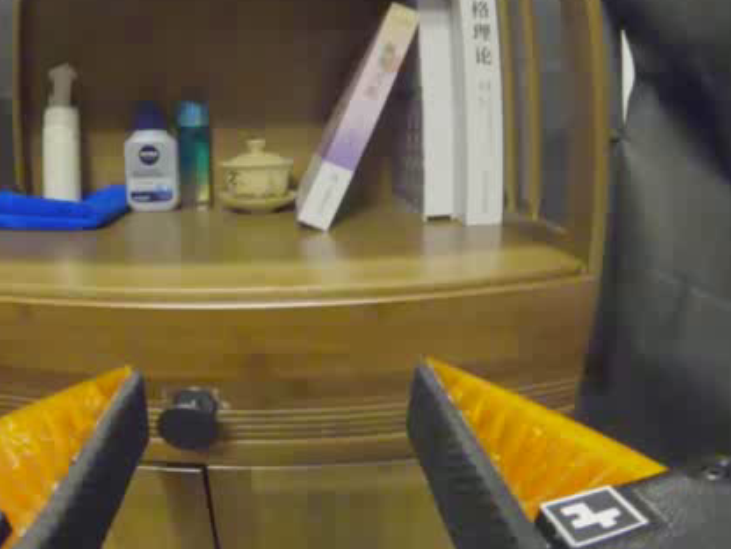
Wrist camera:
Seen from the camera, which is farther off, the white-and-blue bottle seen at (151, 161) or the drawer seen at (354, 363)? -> The white-and-blue bottle.
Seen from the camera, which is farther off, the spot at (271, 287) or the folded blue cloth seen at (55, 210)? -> The folded blue cloth seen at (55, 210).
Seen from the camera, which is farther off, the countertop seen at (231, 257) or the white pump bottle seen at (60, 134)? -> The white pump bottle.
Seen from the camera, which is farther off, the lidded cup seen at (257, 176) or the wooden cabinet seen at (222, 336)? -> The lidded cup.
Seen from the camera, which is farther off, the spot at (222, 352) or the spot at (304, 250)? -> The spot at (304, 250).
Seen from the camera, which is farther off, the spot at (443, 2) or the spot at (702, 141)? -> The spot at (702, 141).
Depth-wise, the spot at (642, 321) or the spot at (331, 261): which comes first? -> The spot at (331, 261).
